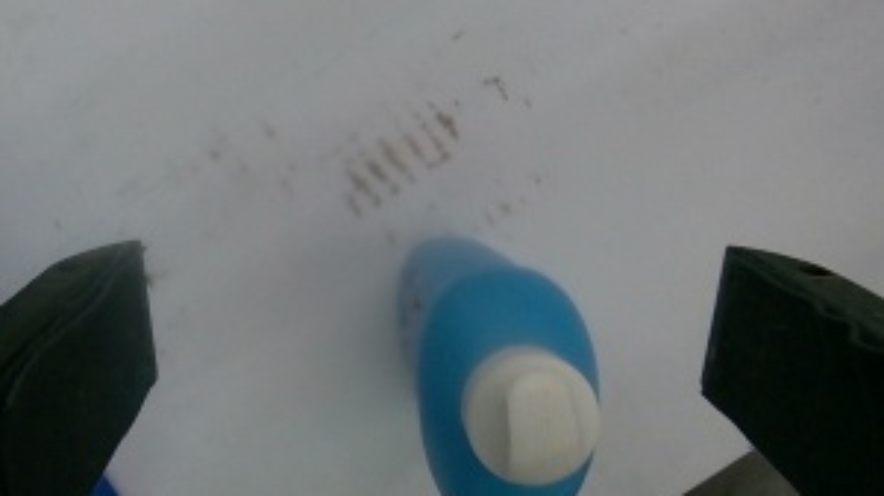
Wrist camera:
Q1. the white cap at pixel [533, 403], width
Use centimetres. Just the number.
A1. 3.1

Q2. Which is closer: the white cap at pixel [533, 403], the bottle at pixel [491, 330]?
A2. white cap

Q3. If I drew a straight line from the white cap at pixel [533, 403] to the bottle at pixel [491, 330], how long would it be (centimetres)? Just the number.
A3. 3.0

